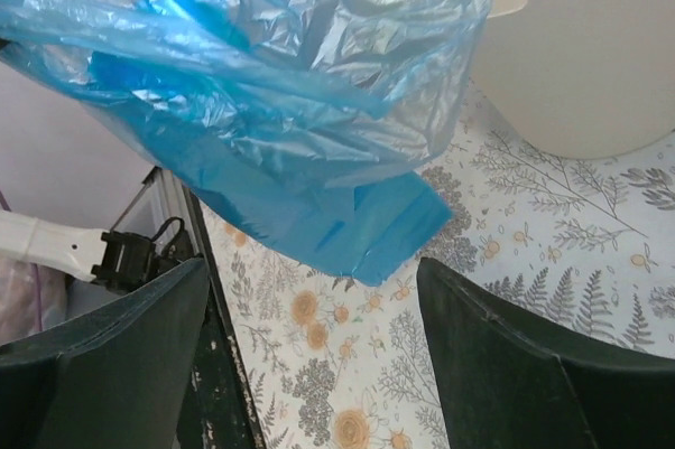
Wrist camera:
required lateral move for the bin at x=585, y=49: right
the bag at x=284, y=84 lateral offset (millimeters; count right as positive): -10
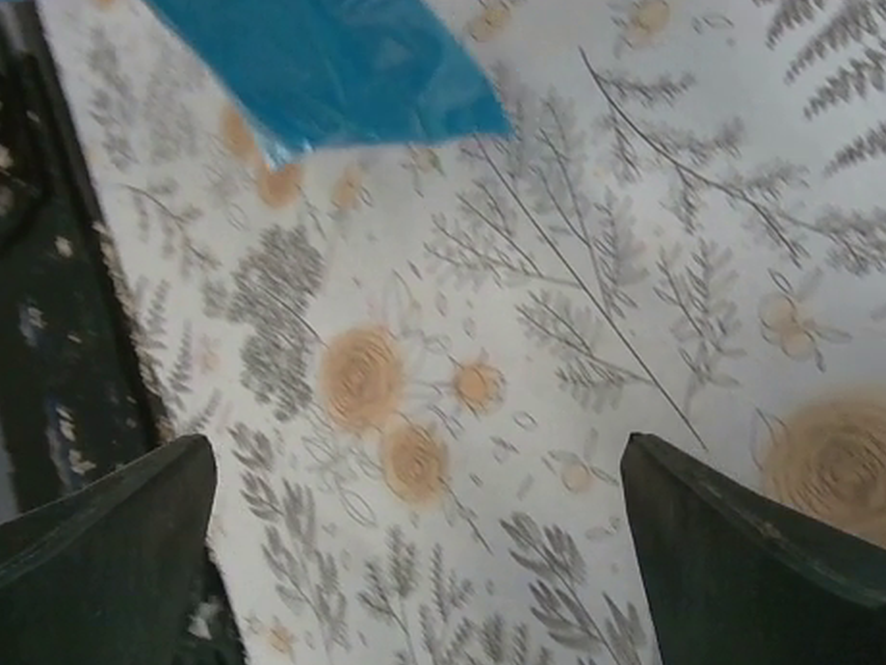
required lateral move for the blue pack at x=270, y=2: left
